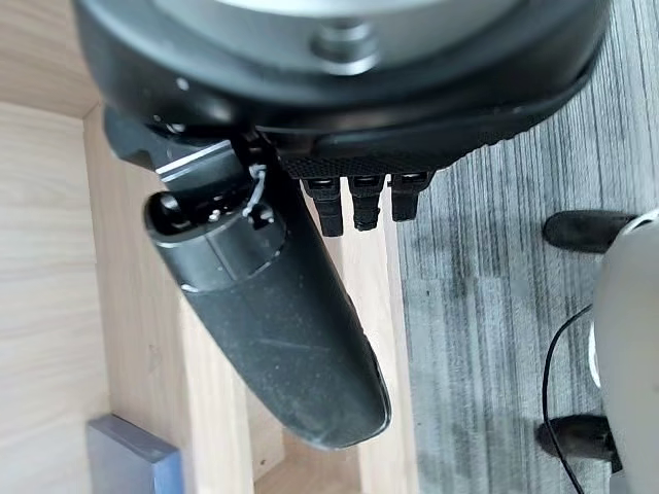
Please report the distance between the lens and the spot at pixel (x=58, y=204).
17.7 in

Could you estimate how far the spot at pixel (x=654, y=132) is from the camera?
18.7 in

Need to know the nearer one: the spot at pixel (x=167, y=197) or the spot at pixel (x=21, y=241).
the spot at pixel (x=167, y=197)

